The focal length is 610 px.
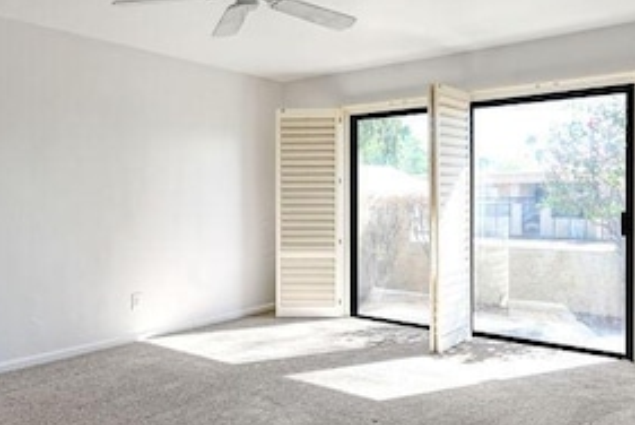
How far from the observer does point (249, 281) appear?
6.24m

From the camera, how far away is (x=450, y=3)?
13.1 feet

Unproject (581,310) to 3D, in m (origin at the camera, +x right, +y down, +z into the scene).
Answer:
(2.02, 0.75, 4.90)

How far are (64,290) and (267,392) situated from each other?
6.02 ft

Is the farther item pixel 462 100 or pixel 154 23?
pixel 462 100

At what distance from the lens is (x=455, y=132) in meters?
5.08

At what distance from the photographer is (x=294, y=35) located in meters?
4.65

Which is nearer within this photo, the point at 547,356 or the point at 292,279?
the point at 547,356

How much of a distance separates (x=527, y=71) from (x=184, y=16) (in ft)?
9.06

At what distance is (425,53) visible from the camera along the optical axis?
5389mm

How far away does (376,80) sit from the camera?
5954mm

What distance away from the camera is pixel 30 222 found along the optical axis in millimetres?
4309

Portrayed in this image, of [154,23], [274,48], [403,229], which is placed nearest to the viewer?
[154,23]

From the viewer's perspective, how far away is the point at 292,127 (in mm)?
6089

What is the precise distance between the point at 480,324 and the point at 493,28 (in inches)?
96.1

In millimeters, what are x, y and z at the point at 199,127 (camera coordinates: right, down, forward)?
(-1118, -801, 5657)

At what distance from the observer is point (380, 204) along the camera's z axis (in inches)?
241

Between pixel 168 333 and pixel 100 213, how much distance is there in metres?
1.24

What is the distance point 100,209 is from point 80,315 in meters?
0.84

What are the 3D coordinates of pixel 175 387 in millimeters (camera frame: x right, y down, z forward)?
(-925, 1118, 3902)

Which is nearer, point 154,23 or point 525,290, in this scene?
point 154,23

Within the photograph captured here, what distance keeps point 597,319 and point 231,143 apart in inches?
139

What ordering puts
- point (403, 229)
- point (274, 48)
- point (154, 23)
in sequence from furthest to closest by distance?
point (403, 229) → point (274, 48) → point (154, 23)
